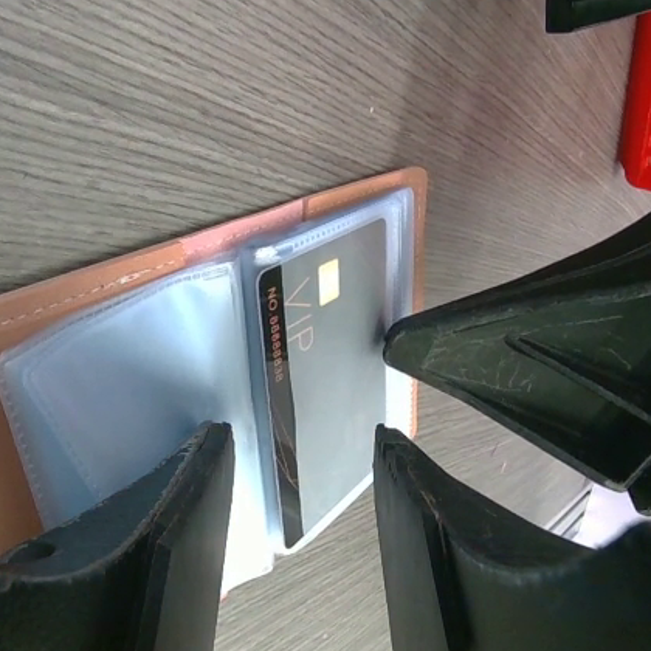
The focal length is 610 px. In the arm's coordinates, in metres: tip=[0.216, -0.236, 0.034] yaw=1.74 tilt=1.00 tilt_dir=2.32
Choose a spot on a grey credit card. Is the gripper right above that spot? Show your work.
Grey credit card: at (321, 299)
Spot straight below the gripper: (262, 424)
Offset right in the picture ≈ 0.021 m
Offset up in the picture ≈ 0.028 m
Picture right, in the arm's axes = (cos(yaw), sin(yaw)) = (cos(1.74), sin(1.74)) = (-0.168, 0.986)
Picture up, in the arm's axes = (-sin(yaw), cos(yaw)) = (-0.986, -0.168)
Move = offset right · picture right + offset up · picture up = 0.021 · (-0.168, 0.986) + 0.028 · (-0.986, -0.168) = (-0.031, 0.016) m
Target = tip + move = (0.216, -0.236) + (-0.031, 0.016) = (0.185, -0.220) m
Length of the move = √((-0.031)² + 0.016²) = 0.035 m
Lined up (within 0.02 m)? 0.035 ≥ 0.02, so no
